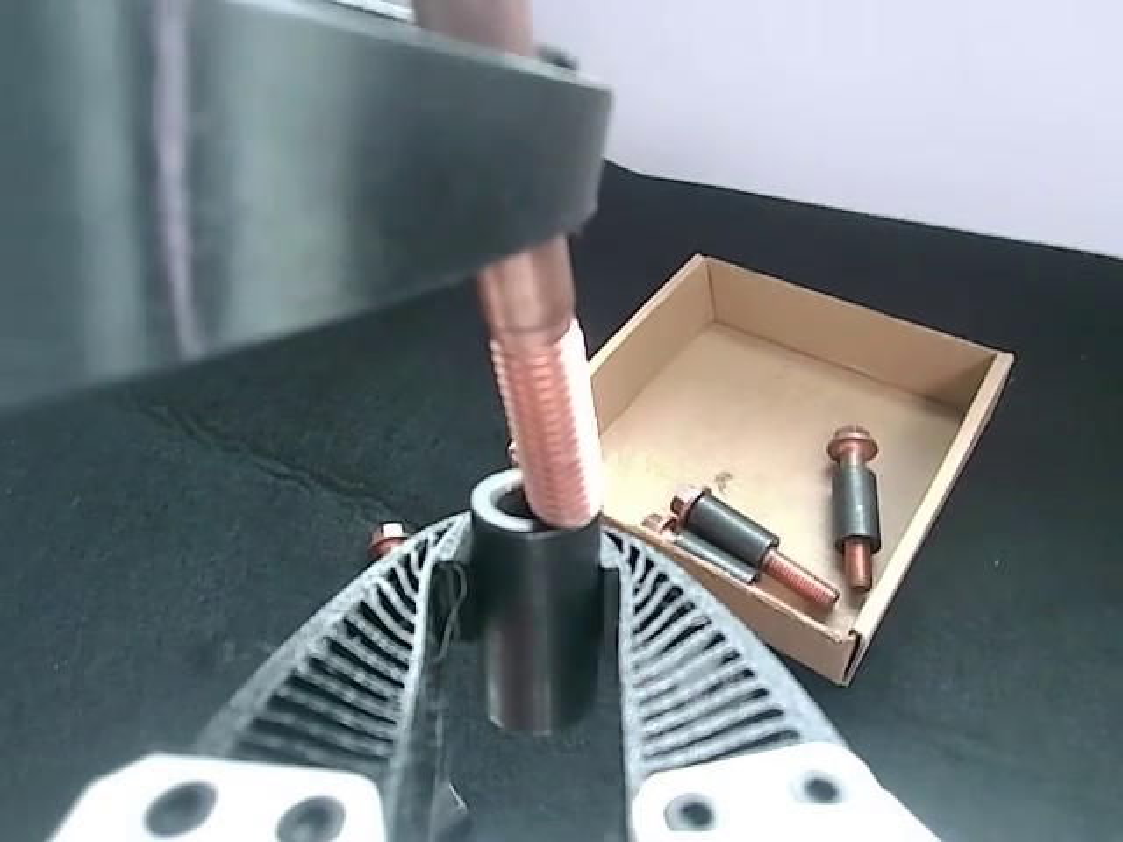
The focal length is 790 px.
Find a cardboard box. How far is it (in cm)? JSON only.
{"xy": [727, 385], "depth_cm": 39.8}
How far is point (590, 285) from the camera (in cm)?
47.0
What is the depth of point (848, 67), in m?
0.420
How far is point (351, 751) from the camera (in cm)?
8.5
